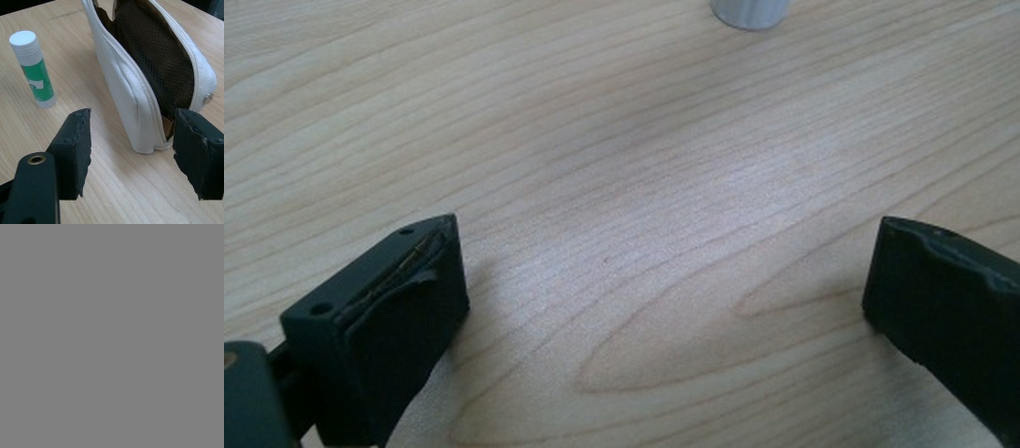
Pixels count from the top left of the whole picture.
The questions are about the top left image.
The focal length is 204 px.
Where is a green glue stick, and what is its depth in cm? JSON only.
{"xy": [33, 70], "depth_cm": 21.5}
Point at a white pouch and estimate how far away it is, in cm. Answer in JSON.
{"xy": [143, 78], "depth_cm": 16.1}
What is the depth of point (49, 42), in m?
0.354
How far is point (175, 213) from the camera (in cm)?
19.0
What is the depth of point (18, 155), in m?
0.224
